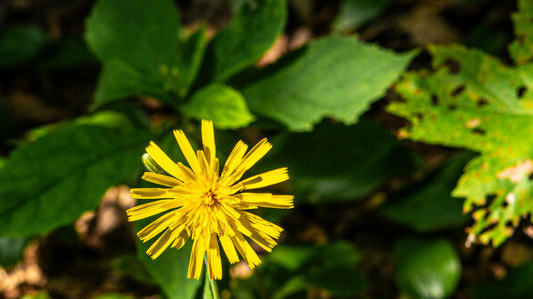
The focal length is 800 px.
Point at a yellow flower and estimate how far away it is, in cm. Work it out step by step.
Pixel: (209, 203)
Edges: (132, 194), (292, 206)
Apparent size = √((292 - 132)² + (206 - 194)²) = 160 px
Physical size ≈ 3.3 cm
Distance from the camera = focal length · physical size / apparent size = 800 · 3.3 / 160 = 16.5 cm
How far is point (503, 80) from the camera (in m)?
0.253
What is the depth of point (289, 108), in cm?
24.2
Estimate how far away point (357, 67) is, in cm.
24.0
